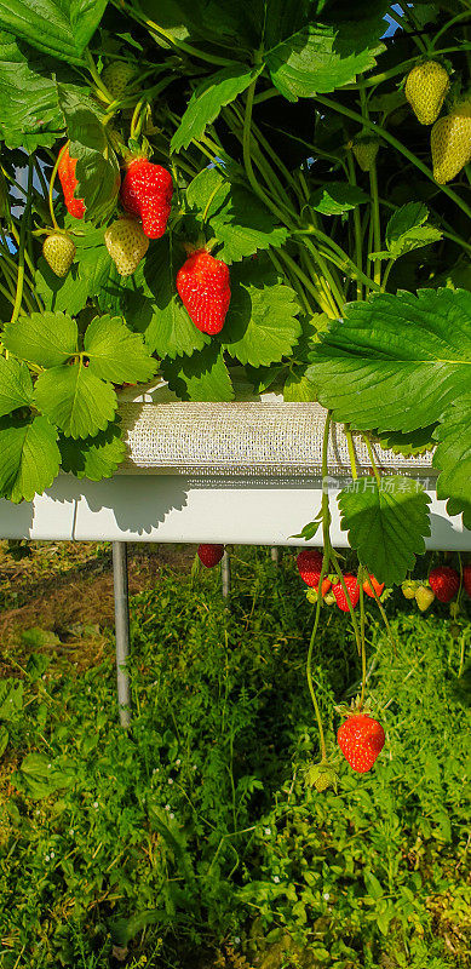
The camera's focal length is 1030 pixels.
### What's the depth of the small green strawberry @ 426,90 in this frame, in mm?
502

### What's the depth of the metal pole @ 122,629 in this frame, in mm?
1342

### What's the depth of the ripe red strawberry @ 205,291 in this frame, in mm?
536

### What's the depth of the surface at 240,211 in this frame, in mm?
571

### What's the depth of the surface at 298,820 in this frame, in mm?
1315

